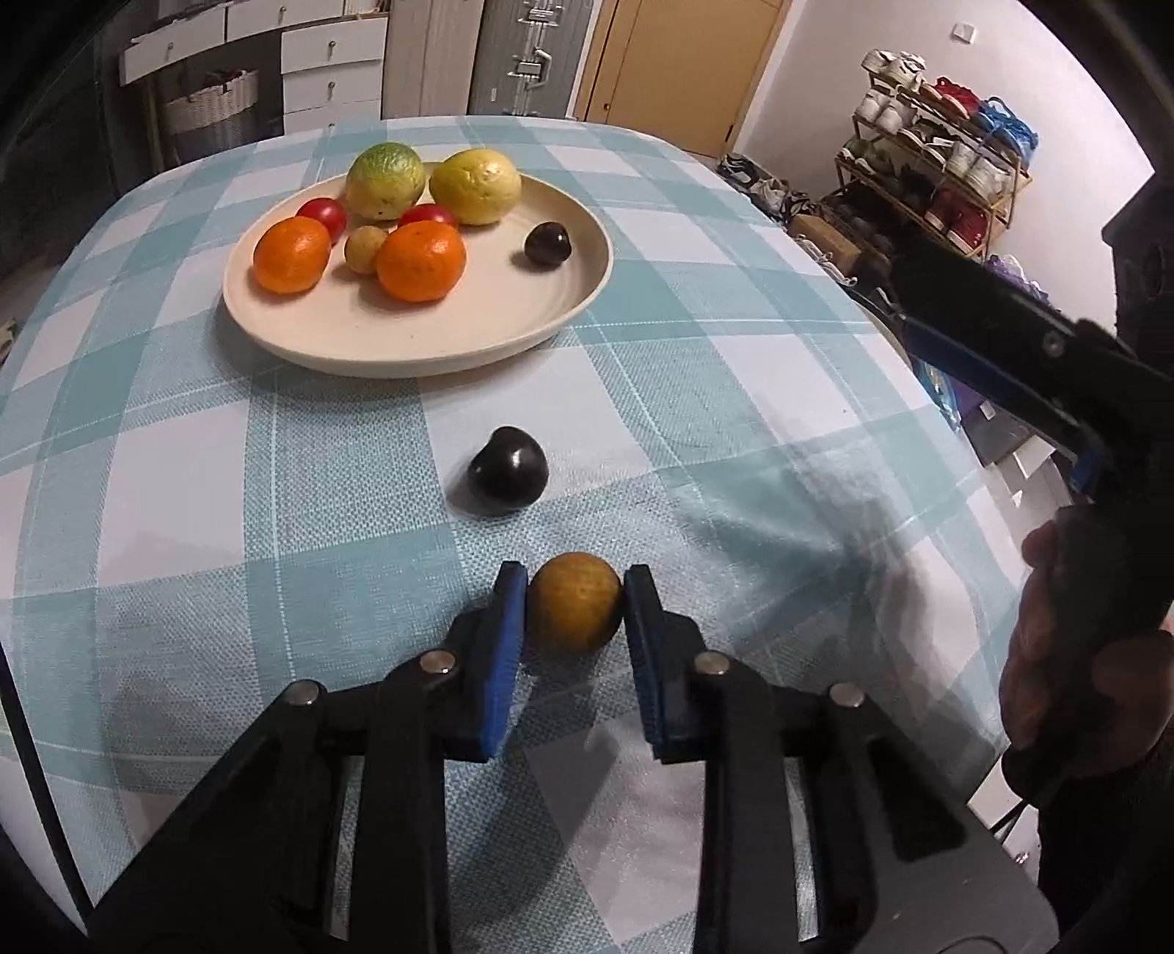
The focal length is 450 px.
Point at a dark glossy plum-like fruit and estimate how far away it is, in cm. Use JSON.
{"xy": [507, 472], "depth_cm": 13.7}
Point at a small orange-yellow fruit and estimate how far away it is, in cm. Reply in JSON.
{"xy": [572, 604], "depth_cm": 11.3}
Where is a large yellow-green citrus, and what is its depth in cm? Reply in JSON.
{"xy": [475, 183], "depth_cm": 20.7}
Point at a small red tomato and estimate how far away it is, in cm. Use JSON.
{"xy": [430, 207], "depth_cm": 20.0}
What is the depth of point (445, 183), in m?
0.207
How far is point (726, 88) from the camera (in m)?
1.652
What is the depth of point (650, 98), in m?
1.670
